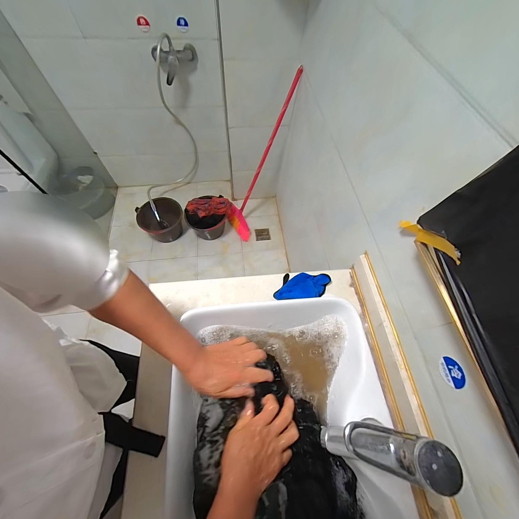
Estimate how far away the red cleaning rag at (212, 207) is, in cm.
142.3
